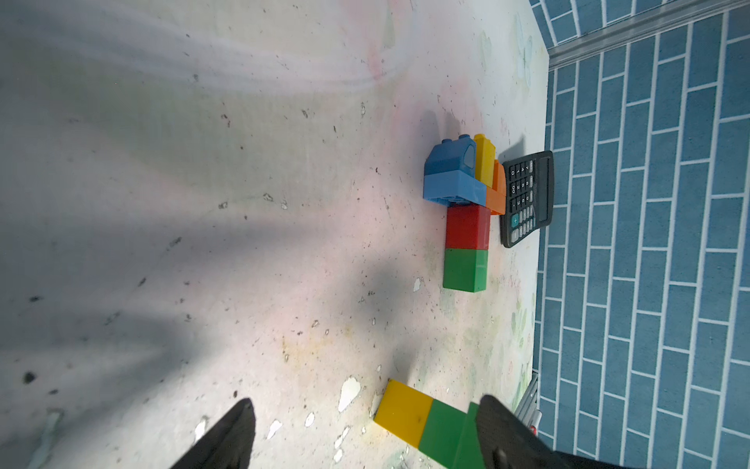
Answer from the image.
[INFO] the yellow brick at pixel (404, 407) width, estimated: 35 millimeters.
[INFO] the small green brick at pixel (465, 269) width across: 40 millimeters.
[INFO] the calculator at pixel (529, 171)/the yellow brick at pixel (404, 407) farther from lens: The calculator.
